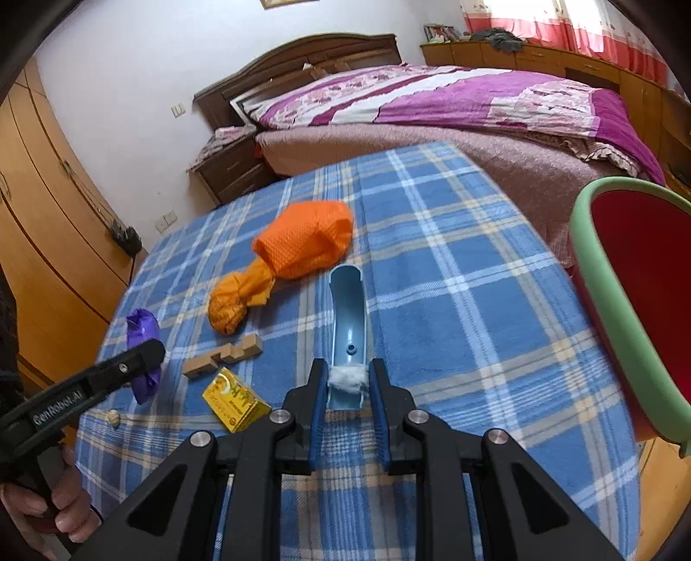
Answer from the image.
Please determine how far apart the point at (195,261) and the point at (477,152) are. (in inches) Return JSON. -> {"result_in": 25.2}
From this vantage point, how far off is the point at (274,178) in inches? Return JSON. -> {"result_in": 62.9}
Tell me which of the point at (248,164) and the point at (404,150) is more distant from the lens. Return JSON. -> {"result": "point at (248,164)"}
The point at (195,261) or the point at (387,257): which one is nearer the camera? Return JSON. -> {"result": "point at (387,257)"}
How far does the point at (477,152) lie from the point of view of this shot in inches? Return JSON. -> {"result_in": 20.3}
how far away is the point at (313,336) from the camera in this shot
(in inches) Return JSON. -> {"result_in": 6.9}
